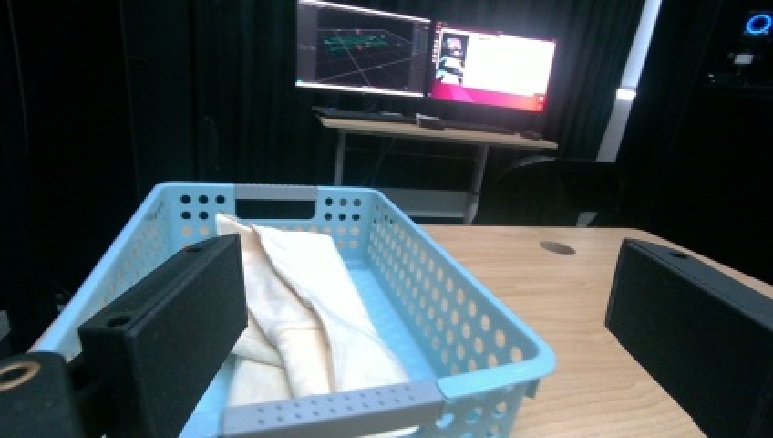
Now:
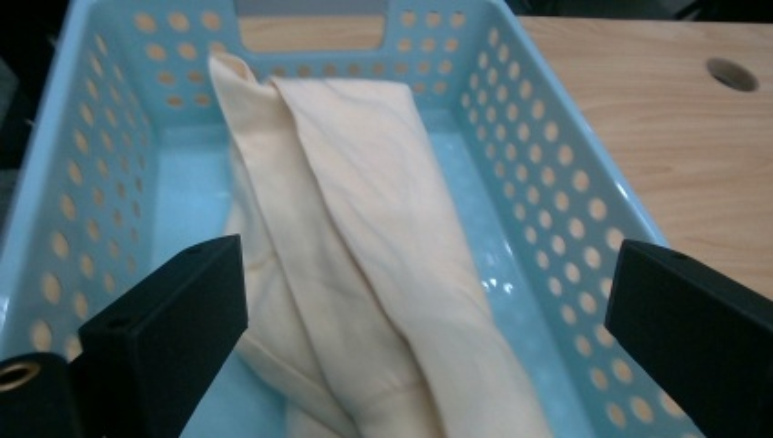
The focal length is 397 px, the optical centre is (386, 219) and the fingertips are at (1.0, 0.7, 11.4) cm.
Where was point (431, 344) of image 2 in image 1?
[327, 312]
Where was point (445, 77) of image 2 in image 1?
[356, 237]
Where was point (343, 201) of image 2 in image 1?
[285, 267]
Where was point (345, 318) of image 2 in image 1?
[277, 307]
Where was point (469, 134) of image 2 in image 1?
[375, 270]
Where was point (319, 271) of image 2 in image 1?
[265, 295]
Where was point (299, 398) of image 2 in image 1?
[246, 352]
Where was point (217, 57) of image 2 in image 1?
[221, 214]
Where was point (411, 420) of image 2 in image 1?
[311, 341]
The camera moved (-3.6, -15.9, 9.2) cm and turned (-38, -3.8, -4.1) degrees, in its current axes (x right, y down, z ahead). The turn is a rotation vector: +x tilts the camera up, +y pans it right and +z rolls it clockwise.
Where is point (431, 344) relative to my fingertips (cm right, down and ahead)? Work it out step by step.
Same point in image 1: (327, 312)
Lens distortion: small
Without the rotation = (327, 312) rotated by (38, 3.8, 4.1) degrees = (355, 32)
Disparity in y = 32 - 344 = -312 px
Pixels from centre = 32 - 219 = -187 px
Depth = (focal length × move down - pixels from centre × move ahead) / disparity = (397 × (-15.9) - (-187) × 9.2) / (-312) = (-6312.3 - (-1720.4)) / (-312) = -4591.9 / (-312) = 14.7 cm
Right of the camera = (x - centre x) × depth / focal length = (431 - 386) × 14.7 / 397 = 1.7 cm
Down from the camera = (y - centre y) × depth / focal length = (344 - 219) × 14.7 / 397 = 4.6 cm
From the fingertips = (right, down, depth) - fingertips = (1.7, 4.6, 14.7) - (1.0, 0.7, 11.4) = (0.7, 3.9, 3.3) cm
Would closing now pinch that exact spot? no
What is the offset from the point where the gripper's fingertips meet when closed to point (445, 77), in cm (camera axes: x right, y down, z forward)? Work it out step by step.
Same point in image 1: (356, 237)
Lens distortion: small
Without the rotation = (356, 237) rotated by (38, 3.8, 4.1) degrees = (389, -64)
Disparity in y = -64 - 77 = -141 px
Pixels from centre = -64 - 219 = -283 px
Depth = (focal length × move down - pixels from centre × move ahead) / disparity = (397 × (-15.9) - (-283) × 9.2) / (-141) = (-6312.3 - (-2603.6)) / (-141) = -3708.7 / (-141) = 26.3 cm
Right of the camera = (x - centre x) × depth / focal length = (445 - 386) × 26.3 / 397 = 3.9 cm
Down from the camera = (y - centre y) × depth / focal length = (77 - 219) × 26.3 / 397 = -9.4 cm
From the fingertips = (right, down, depth) - fingertips = (3.9, -9.4, 26.3) - (1.0, 0.7, 11.4) = (2.9, -10.1, 14.9) cm
Would closing now pinch that exact spot? no
